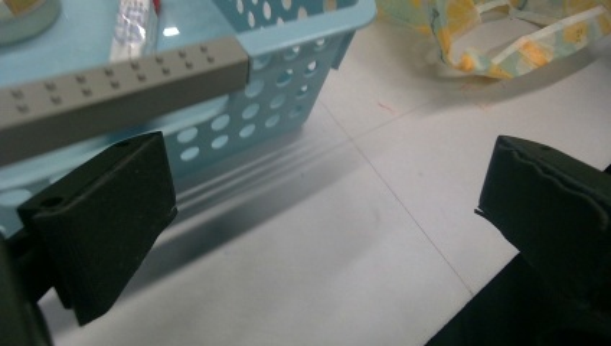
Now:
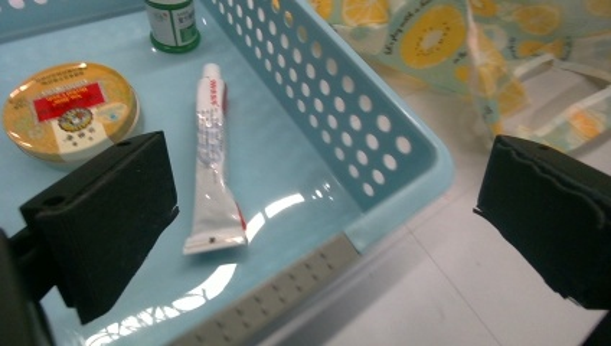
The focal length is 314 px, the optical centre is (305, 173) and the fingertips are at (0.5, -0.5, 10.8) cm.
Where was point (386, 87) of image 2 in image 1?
out of view
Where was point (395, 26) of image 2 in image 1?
out of view
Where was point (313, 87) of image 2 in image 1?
out of view
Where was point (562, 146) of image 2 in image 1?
[512, 72]
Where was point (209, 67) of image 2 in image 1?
out of view
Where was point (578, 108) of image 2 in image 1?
[528, 40]
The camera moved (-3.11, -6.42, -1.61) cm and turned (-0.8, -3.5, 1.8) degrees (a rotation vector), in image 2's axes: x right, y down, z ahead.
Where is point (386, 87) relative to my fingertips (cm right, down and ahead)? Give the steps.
Match in image 1: out of view, so can't triangulate
Depth ≈ 15.3 cm
Right of the camera = (x - centre x) · depth / focal length = (386 - 305) · 15.3 / 314 = 3.9 cm
Down from the camera = (y - centre y) · depth / focal length = (87 - 173) · 15.3 / 314 = -4.2 cm
Offset = (right, down, depth) - fingertips = (3.9, -4.2, 15.3) - (0.5, -0.5, 10.8) = (3.4, -3.7, 4.5) cm
Between the fingers? no
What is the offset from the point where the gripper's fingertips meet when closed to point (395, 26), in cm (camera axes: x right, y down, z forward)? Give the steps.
Match in image 1: out of view, so can't triangulate
Depth ≈ 22.1 cm
Right of the camera = (x - centre x) · depth / focal length = (395 - 305) · 22.1 / 314 = 6.3 cm
Down from the camera = (y - centre y) · depth / focal length = (26 - 173) · 22.1 / 314 = -10.3 cm
Offset = (right, down, depth) - fingertips = (6.3, -10.3, 22.1) - (0.5, -0.5, 10.8) = (5.8, -9.8, 11.3) cm
Between the fingers? no
